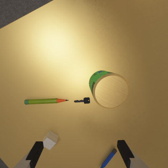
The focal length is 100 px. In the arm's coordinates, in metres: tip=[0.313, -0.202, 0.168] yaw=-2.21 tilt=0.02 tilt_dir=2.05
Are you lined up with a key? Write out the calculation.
Key: at (84, 100)
Spot straight below the gripper: (80, 95)
Error right in the image ~ 0.012 m
Error up in the image ~ -0.015 m
Image right, in the arm's axes = (cos(yaw), sin(yaw)) = (cos(-2.21), sin(-2.21)) = (-0.597, -0.803)
Image up, in the arm's axes = (-sin(yaw), cos(yaw)) = (0.803, -0.597)
Move = error right * image right + error up * image up = 0.012 * (-0.597, -0.803) + (-0.015) * (0.803, -0.597) = (-0.019, -0.001) m
Goal = tip + move = (0.313, -0.202) + (-0.019, -0.001) = (0.294, -0.203) m
Length of the move = sqrt((-0.019)**2 + (-0.001)**2) = 0.019 m
Lined up (within 0.02 m)? 0.019 < 0.02, so yes
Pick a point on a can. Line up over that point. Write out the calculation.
Can: at (109, 89)
Spot straight below the gripper: (80, 95)
Error right in the image ~ 0.056 m
Error up in the image ~ 0.048 m
Image right, in the arm's axes = (cos(yaw), sin(yaw)) = (cos(-2.21), sin(-2.21)) = (-0.597, -0.803)
Image up, in the arm's axes = (-sin(yaw), cos(yaw)) = (0.803, -0.597)
Move = error right * image right + error up * image up = 0.056 * (-0.597, -0.803) + 0.048 * (0.803, -0.597) = (0.005, -0.074) m
Goal = tip + move = (0.313, -0.202) + (0.005, -0.074) = (0.318, -0.276) m
Length of the move = sqrt(0.005**2 + (-0.074)**2) = 0.074 m
Lined up to begin with (within 0.02 m)? 0.074 >= 0.02, so no
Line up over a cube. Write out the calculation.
Cube: at (50, 140)
Spot straight below the gripper: (80, 95)
Error right in the image ~ -0.097 m
Error up in the image ~ -0.136 m
Image right, in the arm's axes = (cos(yaw), sin(yaw)) = (cos(-2.21), sin(-2.21)) = (-0.597, -0.803)
Image up, in the arm's axes = (-sin(yaw), cos(yaw)) = (0.803, -0.597)
Move = error right * image right + error up * image up = -0.097 * (-0.597, -0.803) + (-0.136) * (0.803, -0.597) = (-0.051, 0.159) m
Goal = tip + move = (0.313, -0.202) + (-0.051, 0.159) = (0.262, -0.043) m
Length of the move = sqrt((-0.051)**2 + 0.159**2) = 0.167 m
Lined up to begin with (within 0.02 m)? 0.167 >= 0.02, so no
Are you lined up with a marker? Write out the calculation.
Marker: at (43, 101)
Spot straight below the gripper: (80, 95)
Error right in the image ~ -0.111 m
Error up in the image ~ -0.013 m
Image right, in the arm's axes = (cos(yaw), sin(yaw)) = (cos(-2.21), sin(-2.21)) = (-0.597, -0.803)
Image up, in the arm's axes = (-sin(yaw), cos(yaw)) = (0.803, -0.597)
Move = error right * image right + error up * image up = -0.111 * (-0.597, -0.803) + (-0.013) * (0.803, -0.597) = (0.056, 0.097) m
Goal = tip + move = (0.313, -0.202) + (0.056, 0.097) = (0.369, -0.105) m
Length of the move = sqrt(0.056**2 + 0.097**2) = 0.112 m
Lined up (within 0.02 m)? 0.112 >= 0.02, so no
